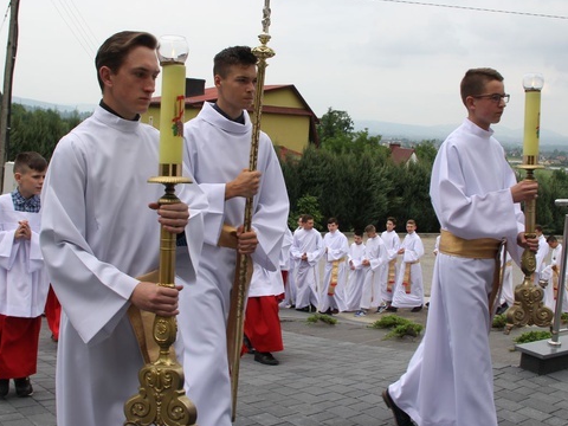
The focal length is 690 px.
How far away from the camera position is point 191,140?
4392mm

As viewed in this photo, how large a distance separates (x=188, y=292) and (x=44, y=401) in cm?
204

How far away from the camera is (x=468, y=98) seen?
14.1 feet

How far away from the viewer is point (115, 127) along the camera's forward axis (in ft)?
9.48

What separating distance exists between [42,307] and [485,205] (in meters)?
3.57

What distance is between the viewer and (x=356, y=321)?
13.6m

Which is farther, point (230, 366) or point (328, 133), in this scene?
point (328, 133)

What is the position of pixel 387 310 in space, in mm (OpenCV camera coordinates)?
(2574, 2421, 17195)

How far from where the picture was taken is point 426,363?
4389 mm

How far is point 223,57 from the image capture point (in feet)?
14.1

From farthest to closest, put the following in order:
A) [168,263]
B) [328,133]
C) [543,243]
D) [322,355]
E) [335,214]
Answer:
[328,133] → [335,214] → [543,243] → [322,355] → [168,263]

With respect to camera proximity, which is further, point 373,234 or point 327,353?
point 373,234

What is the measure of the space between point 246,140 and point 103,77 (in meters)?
1.71

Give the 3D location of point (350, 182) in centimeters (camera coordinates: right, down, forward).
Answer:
(338, -153, 3476)

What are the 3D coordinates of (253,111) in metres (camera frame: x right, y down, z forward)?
(-0.19, -0.64, 4.31)

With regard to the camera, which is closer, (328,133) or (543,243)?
(543,243)

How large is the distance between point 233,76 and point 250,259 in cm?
115

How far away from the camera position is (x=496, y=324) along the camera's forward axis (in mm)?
10919

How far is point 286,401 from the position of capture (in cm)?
521

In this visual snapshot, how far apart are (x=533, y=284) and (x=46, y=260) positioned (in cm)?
280

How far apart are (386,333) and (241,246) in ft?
21.1

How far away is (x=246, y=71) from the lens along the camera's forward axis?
4.30m

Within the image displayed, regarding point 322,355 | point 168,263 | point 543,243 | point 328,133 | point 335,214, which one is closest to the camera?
point 168,263
